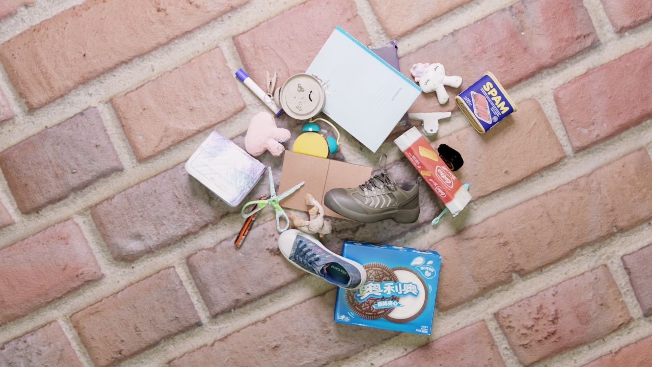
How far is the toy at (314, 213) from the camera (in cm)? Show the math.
Endpoints: (306, 194), (329, 233)
Real span ≈ 11.1 cm
Apparent span = √((329 - 306)² + (233 - 194)²) = 45 px
Focal length ≈ 470 px
Distance = focal length · real span / apparent span = 470 · 11.1 / 45 = 115.9 cm
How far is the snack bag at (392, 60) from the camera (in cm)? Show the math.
Endpoints: (382, 46), (411, 124)
Real span ≈ 19.7 cm
Apparent span = √((411 - 382)² + (124 - 46)²) = 83 px
Distance = focal length · real span / apparent span = 470 · 19.7 / 83 = 111.6 cm
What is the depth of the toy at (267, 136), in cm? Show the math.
Endpoints: (245, 136), (290, 136)
Real span ≈ 10.8 cm
Apparent span = 290 - 245 = 45 px
Distance = focal length · real span / apparent span = 470 · 10.8 / 45 = 112.8 cm
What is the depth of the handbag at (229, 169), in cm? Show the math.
Endpoints: (198, 146), (252, 188)
Real span ≈ 16.3 cm
Apparent span = √((252 - 198)² + (188 - 146)²) = 68 px
Distance = focal length · real span / apparent span = 470 · 16.3 / 68 = 112.7 cm
